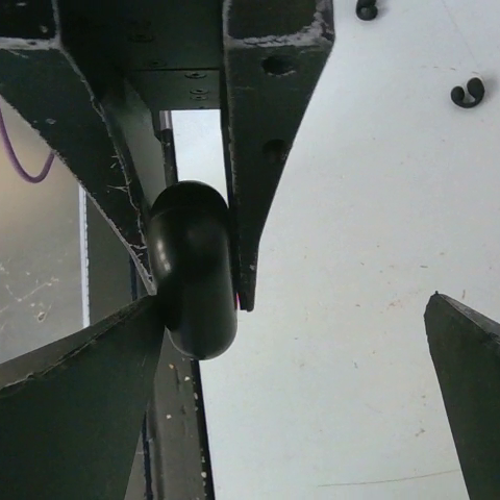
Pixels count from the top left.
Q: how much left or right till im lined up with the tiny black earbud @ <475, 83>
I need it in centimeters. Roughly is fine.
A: 15 cm to the right
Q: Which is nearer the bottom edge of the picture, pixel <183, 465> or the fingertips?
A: pixel <183, 465>
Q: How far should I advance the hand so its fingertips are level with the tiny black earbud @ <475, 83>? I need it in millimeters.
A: 263 mm
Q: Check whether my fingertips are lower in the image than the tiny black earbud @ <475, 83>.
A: yes
